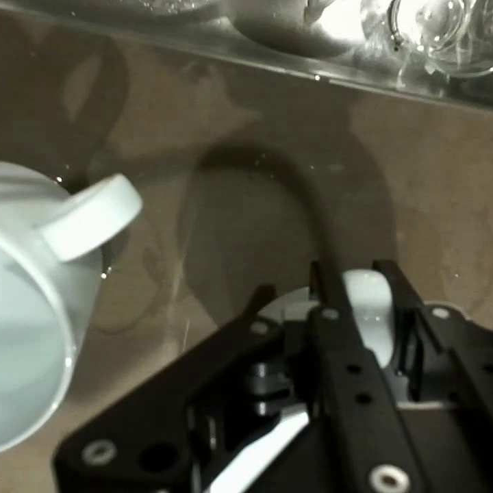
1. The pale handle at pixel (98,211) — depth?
14.6 cm
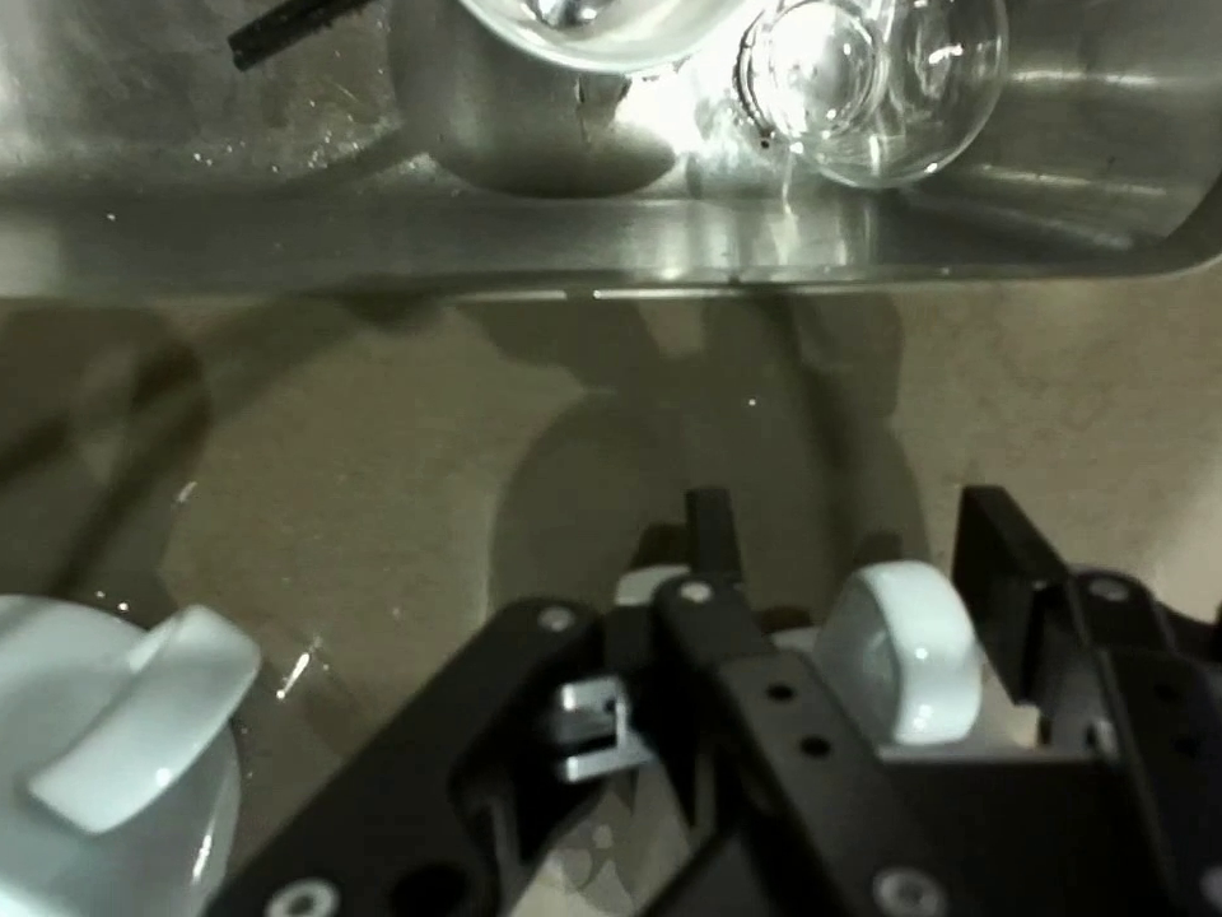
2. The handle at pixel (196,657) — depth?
13.2 cm
